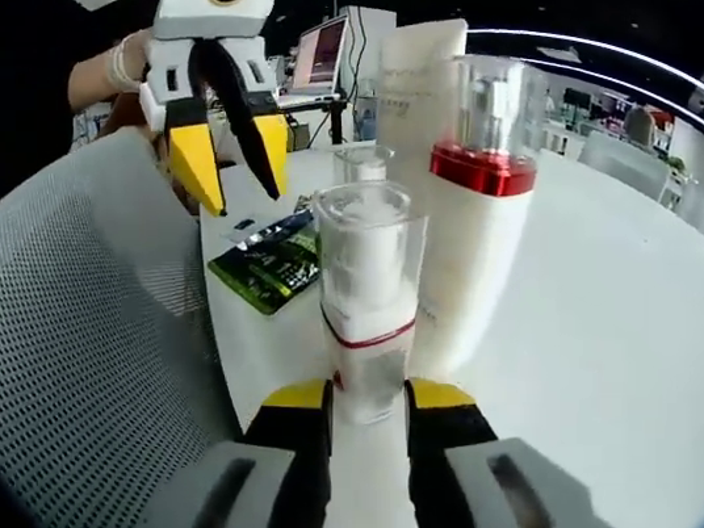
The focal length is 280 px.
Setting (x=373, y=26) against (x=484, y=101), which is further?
(x=373, y=26)

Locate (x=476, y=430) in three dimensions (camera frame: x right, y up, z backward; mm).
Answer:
(36, -50, -66)

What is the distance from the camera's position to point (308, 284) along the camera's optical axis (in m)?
0.23

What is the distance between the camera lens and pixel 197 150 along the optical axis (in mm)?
108

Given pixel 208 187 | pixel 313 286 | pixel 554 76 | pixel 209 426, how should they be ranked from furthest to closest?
pixel 554 76, pixel 313 286, pixel 209 426, pixel 208 187

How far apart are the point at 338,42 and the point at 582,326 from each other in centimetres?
77.0

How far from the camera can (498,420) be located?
12.3 cm

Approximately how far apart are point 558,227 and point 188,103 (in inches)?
16.60

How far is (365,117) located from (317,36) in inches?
126.89

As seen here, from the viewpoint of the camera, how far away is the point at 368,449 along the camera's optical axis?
0.393 feet

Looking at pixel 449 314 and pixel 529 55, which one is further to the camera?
pixel 529 55

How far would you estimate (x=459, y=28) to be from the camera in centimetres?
7.7

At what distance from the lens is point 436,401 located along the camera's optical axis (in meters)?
0.09

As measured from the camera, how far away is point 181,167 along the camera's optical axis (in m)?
0.11

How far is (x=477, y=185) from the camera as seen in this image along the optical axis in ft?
0.29

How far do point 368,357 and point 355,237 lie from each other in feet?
0.14

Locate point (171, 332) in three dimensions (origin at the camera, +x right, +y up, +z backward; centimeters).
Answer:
(-14.3, -5.5, -18.0)

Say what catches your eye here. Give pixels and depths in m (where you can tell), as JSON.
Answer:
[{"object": "red ring", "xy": [482, 174]}, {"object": "green packet", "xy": [268, 271], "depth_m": 0.244}, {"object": "red band", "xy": [376, 340]}]
